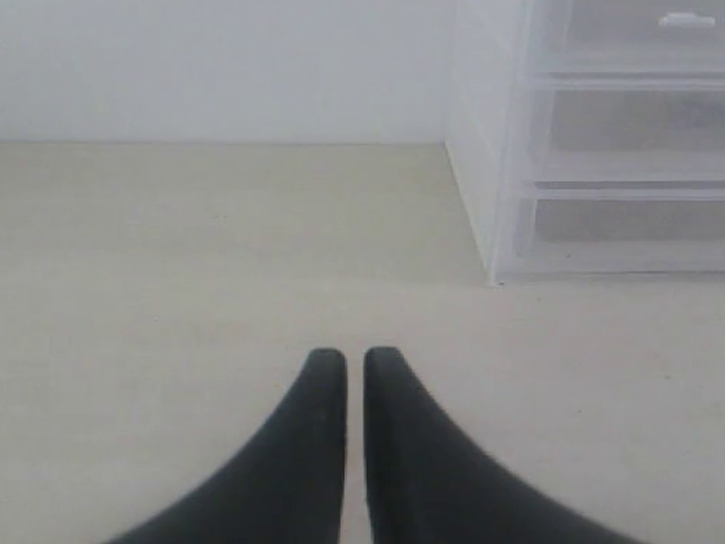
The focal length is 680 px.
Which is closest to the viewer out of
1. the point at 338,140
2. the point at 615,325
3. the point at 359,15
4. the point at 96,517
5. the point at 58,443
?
the point at 96,517

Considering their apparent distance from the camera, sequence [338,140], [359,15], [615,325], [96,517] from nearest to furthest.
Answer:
[96,517]
[615,325]
[359,15]
[338,140]

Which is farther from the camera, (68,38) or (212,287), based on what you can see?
(68,38)

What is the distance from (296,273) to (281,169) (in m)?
0.174

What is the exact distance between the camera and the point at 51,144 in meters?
0.670

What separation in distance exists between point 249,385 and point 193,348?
5.0 cm

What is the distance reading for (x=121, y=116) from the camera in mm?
658

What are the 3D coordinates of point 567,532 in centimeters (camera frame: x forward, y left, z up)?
(6.2, -1.8, -2.3)

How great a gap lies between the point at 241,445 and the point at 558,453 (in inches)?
6.38

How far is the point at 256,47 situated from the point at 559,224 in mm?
330

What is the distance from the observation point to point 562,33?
39.6 cm

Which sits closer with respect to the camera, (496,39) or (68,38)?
(496,39)

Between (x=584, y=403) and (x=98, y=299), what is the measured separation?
0.314 meters

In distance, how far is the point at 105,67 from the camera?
630 mm

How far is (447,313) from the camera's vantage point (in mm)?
451

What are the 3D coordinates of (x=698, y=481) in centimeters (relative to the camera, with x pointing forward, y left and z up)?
(34.2, -16.3, -10.1)

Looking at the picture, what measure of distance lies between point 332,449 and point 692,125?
41.9cm

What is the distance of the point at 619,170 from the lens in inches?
17.49

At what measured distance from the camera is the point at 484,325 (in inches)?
17.32

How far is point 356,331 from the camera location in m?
0.435

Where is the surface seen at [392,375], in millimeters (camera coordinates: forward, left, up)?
(105, -5, -16)

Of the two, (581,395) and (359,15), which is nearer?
(581,395)

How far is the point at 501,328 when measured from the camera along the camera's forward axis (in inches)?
17.28
